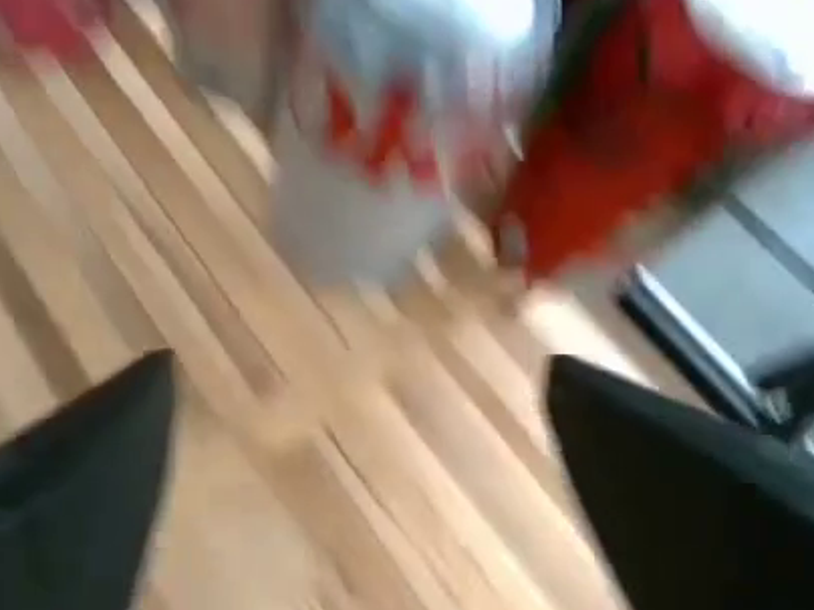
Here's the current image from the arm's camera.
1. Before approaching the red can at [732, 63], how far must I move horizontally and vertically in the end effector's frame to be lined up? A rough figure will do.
0.09m right, 0.05m up
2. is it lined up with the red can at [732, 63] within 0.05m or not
no
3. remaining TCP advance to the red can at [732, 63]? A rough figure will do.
0.08m
